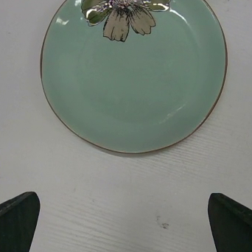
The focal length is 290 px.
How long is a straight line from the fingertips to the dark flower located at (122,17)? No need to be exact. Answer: 25 cm.
